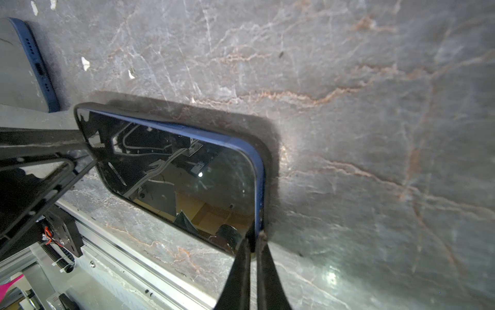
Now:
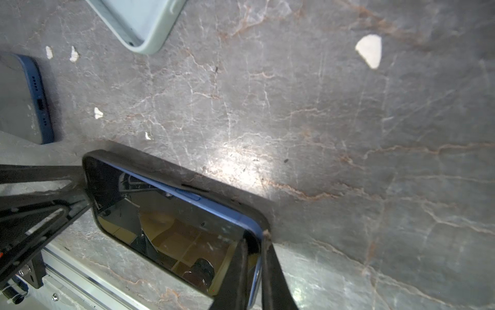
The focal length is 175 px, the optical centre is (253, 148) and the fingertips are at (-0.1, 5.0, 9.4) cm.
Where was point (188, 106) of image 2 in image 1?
[161, 18]
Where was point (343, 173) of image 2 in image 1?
[363, 48]
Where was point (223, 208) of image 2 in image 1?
[209, 133]
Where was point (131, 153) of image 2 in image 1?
[121, 100]
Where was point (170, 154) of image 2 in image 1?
[155, 90]
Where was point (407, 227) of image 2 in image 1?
[473, 111]
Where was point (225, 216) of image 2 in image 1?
[210, 139]
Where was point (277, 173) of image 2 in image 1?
[272, 77]
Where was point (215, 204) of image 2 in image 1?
[200, 131]
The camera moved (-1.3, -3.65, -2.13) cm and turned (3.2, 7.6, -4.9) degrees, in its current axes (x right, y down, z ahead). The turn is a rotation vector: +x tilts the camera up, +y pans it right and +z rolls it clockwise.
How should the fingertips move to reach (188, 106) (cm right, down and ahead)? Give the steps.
In image 1: (161, 18)
Lens distortion: small
Without the rotation = (161, 18) rotated by (-3.2, -7.6, 4.9) degrees = (146, 15)
Shift in y = 15 - 106 = -91 px
Pixels from centre = 15 - 148 = -133 px
Depth = (focal length * move down - pixels from centre * move ahead) / shift = (175 * (-3.65) - (-133) * (-2.13)) / (-91) = (-638.75 - 283.29) / (-91) = -922.04 / (-91) = 10.1 cm
Right of the camera = (x - centre x) * depth / focal length = (188 - 253) * 10.1 / 175 = -3.8 cm
Down from the camera = (y - centre y) * depth / focal length = (106 - 148) * 10.1 / 175 = -2.4 cm
Offset = (right, down, depth) - fingertips = (-3.8, -2.4, 10.1) - (-0.1, 5.0, 9.4) = (-3.7, -7.4, 0.7) cm
Between the fingers? no
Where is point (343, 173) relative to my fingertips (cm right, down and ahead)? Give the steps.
In image 1: (363, 48)
Lens distortion: small
Without the rotation = (363, 48) rotated by (-3.2, -7.6, 4.9) degrees = (337, 75)
Shift in y = 75 - 173 = -98 px
Pixels from centre = 75 - 148 = -73 px
Depth = (focal length * move down - pixels from centre * move ahead) / shift = (175 * (-3.65) - (-73) * (-2.13)) / (-98) = (-638.75 - 155.49) / (-98) = -794.24 / (-98) = 8.1 cm
Right of the camera = (x - centre x) * depth / focal length = (343 - 253) * 8.1 / 175 = 4.2 cm
Down from the camera = (y - centre y) * depth / focal length = (173 - 148) * 8.1 / 175 = 1.2 cm
Offset = (right, down, depth) - fingertips = (4.2, 1.2, 8.1) - (-0.1, 5.0, 9.4) = (4.3, -3.8, -1.3) cm
Between the fingers? no
